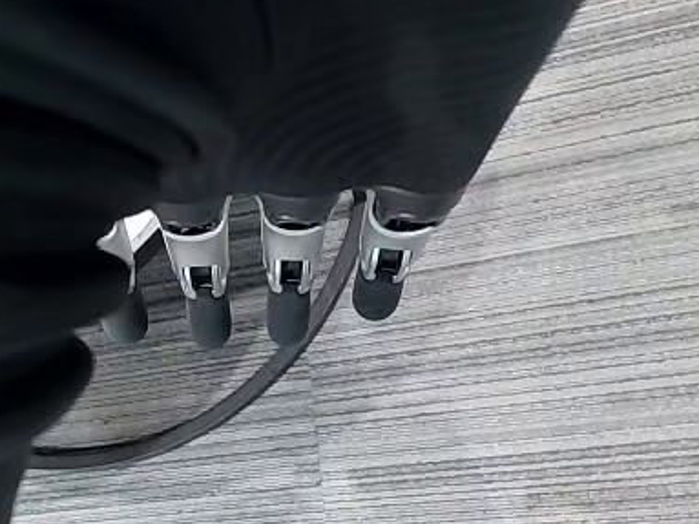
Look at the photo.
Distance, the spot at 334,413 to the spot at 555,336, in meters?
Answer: 0.221 m
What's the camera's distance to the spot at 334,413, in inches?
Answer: 22.6 in
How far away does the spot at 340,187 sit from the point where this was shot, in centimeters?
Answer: 9.9 cm
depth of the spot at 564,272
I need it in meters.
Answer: 0.602 m
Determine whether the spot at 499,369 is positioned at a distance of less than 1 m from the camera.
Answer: Yes
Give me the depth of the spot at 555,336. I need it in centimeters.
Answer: 58.5 cm
